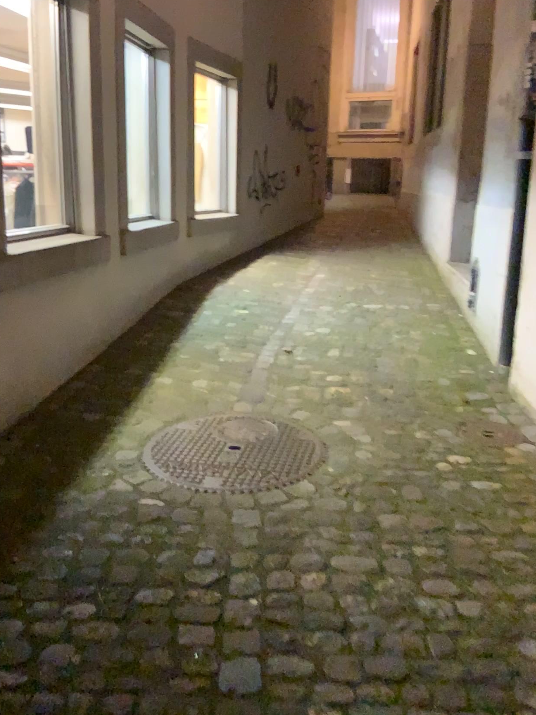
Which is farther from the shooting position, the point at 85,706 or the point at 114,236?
the point at 114,236

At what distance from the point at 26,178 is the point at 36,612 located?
83.5 inches

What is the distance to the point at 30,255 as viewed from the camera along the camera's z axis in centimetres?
287

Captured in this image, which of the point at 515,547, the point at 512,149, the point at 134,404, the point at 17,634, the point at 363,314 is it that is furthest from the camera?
the point at 363,314

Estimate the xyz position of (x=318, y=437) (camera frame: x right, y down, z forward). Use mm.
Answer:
(204, 322, 2805)

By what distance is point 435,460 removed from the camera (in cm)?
260

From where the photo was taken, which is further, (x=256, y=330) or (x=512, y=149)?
(x=256, y=330)

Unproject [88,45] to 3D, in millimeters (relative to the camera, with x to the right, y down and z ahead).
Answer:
(-891, -1550, 3357)

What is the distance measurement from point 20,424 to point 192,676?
1.58 m

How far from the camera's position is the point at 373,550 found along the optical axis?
2034 mm

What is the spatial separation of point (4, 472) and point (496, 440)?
1876 millimetres

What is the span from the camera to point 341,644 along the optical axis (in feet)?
5.48

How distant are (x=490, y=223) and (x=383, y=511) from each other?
2111 mm

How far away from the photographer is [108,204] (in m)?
3.64

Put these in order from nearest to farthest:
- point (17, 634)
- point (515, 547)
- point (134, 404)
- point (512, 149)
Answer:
point (17, 634) < point (515, 547) < point (134, 404) < point (512, 149)

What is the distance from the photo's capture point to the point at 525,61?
10.2 ft

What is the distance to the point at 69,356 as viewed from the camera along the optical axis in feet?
10.9

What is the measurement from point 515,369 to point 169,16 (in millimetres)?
3182

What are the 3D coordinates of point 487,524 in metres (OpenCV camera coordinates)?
(0.68, 0.52, 2.17)

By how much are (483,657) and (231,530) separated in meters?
0.80

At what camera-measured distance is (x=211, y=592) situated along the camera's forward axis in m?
1.85

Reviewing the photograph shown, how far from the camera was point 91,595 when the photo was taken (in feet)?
6.04

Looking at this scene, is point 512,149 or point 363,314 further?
point 363,314
